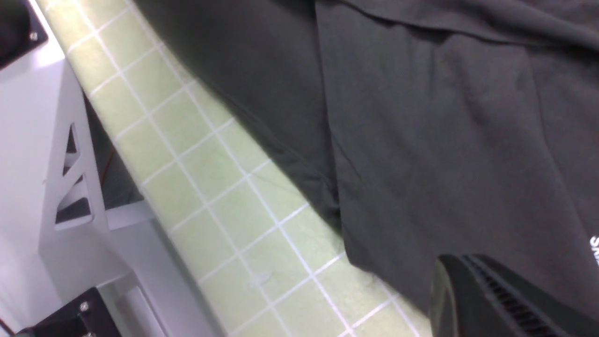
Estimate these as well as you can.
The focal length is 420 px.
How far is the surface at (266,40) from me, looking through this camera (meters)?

Maybe 0.36 meters.

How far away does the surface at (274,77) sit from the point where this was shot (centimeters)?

I'd estimate 36 centimeters.

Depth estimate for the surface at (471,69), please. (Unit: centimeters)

That's 34 centimeters.

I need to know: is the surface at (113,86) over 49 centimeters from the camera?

No

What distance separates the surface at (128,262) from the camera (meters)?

Depth: 0.57 meters.

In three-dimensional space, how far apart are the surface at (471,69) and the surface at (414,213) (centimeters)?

The distance is about 12 centimeters.

